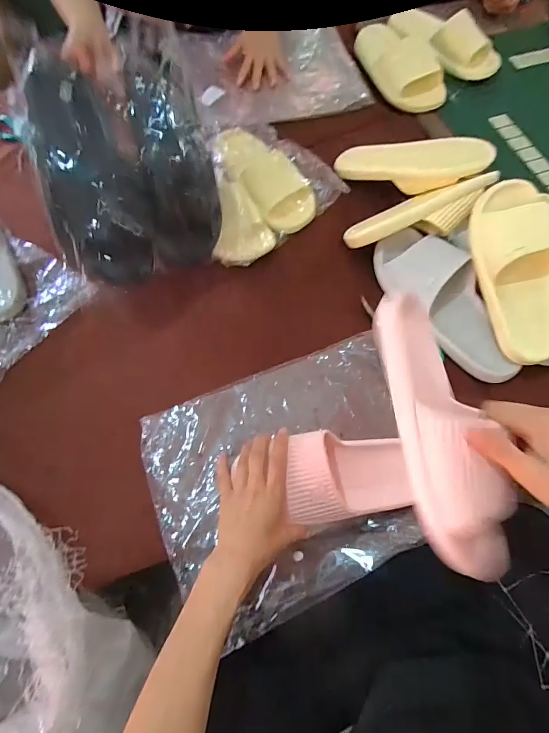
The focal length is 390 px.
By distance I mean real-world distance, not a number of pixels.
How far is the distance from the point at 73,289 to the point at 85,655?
0.484m

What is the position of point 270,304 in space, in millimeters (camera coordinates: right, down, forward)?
(-6, -101, 631)

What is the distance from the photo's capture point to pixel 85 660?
420 millimetres

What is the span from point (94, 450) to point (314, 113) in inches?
29.85

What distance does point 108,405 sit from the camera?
0.597m

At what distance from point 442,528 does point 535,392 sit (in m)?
0.336

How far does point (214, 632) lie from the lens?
0.345 metres

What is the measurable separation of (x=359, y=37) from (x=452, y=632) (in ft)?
3.636

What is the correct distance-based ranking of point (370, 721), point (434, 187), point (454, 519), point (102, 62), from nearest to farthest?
point (454, 519) < point (370, 721) < point (102, 62) < point (434, 187)

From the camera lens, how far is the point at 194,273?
2.038ft

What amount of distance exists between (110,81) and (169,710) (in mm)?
708

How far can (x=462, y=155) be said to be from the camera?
636 mm

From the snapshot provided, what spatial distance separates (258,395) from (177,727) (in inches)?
13.91

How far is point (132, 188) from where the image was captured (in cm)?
49.2

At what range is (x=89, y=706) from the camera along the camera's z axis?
1.400 feet

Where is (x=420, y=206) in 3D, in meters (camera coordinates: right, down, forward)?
(0.226, -0.247, 0.600)

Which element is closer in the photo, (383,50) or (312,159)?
(312,159)

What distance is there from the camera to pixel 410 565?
526 millimetres

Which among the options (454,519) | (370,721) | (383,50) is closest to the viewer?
(454,519)

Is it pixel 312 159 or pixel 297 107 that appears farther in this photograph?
pixel 297 107

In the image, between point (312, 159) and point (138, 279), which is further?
point (312, 159)

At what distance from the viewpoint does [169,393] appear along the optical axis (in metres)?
0.635

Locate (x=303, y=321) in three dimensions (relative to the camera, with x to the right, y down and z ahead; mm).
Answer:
(47, -74, 631)
